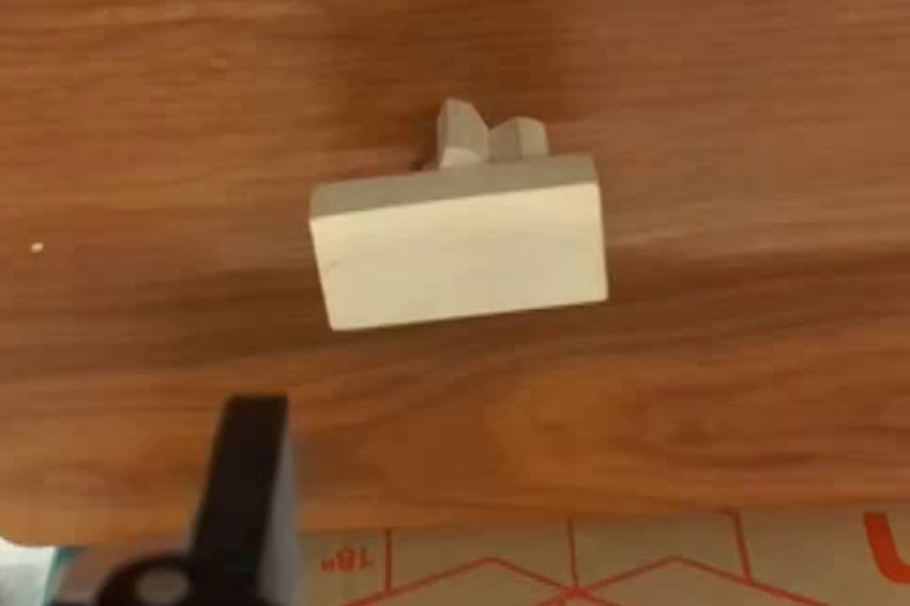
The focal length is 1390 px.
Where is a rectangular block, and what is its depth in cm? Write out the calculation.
Location: (460, 242)
Edges: (318, 260), (603, 225)
Span in pixels = √((603 - 318)² + (260 - 225)²) = 287 px
True span ≈ 5.8 cm
Depth = focal length · true span / span in pixels = 1390 · 5.8 / 287 = 28.1 cm
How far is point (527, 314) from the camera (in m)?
0.342
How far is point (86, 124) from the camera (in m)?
0.315
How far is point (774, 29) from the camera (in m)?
0.302
